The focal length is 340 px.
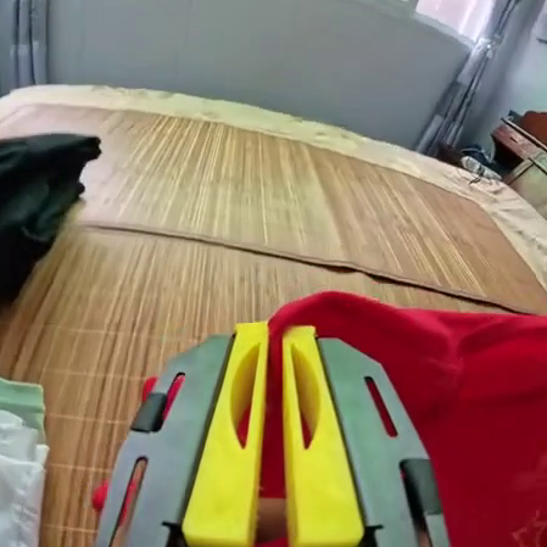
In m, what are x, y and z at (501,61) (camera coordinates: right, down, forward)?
(1.370, -1.360, 1.645)

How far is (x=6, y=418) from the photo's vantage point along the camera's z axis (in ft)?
0.74

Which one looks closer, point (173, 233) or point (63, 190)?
point (63, 190)

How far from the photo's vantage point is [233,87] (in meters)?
1.79

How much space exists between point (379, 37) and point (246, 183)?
1.60 meters

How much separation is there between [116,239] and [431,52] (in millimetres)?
2115

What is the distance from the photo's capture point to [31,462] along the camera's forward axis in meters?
0.21

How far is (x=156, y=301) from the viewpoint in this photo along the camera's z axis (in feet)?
1.47

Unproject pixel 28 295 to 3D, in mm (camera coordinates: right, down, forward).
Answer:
(-332, 18, 397)

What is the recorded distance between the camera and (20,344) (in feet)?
1.12

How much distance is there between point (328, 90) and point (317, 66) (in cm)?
15.7

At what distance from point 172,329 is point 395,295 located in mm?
397

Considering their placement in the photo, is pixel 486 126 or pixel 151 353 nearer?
pixel 151 353

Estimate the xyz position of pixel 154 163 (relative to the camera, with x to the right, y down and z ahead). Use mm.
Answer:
(-267, -255, 743)

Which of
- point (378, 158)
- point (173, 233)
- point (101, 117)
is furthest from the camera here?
point (378, 158)

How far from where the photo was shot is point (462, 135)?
196.0 centimetres

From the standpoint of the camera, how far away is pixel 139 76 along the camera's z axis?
1.66 m

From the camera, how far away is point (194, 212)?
0.63 meters

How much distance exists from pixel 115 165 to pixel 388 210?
66.8 cm

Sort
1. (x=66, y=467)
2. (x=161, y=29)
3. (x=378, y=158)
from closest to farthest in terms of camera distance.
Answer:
(x=66, y=467), (x=378, y=158), (x=161, y=29)

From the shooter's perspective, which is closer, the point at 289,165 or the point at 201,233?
the point at 201,233

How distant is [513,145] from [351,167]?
1.19 m

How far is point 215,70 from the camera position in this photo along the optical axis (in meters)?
1.71
